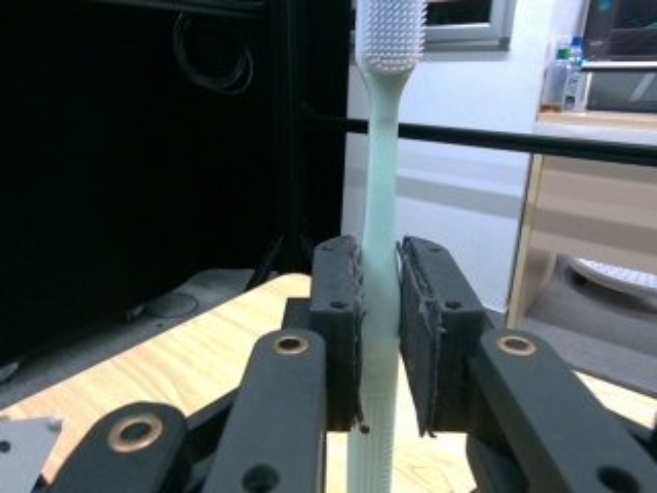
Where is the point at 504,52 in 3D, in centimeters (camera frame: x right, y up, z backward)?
(52.1, 57.5, -130.3)

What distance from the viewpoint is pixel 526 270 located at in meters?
1.572

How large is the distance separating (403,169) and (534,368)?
162.7cm

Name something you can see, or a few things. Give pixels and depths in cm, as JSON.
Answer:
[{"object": "pale green toothbrush", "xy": [378, 194], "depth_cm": 10.4}]

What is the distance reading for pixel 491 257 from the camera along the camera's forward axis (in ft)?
5.066

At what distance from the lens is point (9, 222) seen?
111.9 cm

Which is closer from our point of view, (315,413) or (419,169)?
(315,413)

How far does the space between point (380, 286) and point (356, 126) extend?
1325 mm

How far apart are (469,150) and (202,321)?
123.6cm

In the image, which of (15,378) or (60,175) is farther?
(15,378)

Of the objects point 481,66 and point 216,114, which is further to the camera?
point 216,114

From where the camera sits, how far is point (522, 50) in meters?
1.275

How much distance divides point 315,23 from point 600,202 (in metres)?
1.058

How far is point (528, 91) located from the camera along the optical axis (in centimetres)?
129.3

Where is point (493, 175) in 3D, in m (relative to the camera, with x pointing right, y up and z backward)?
(0.546, 0.234, -1.455)

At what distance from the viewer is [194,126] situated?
56.61 inches

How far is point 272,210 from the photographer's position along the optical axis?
176.5 centimetres

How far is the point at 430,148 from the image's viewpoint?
1.560 metres
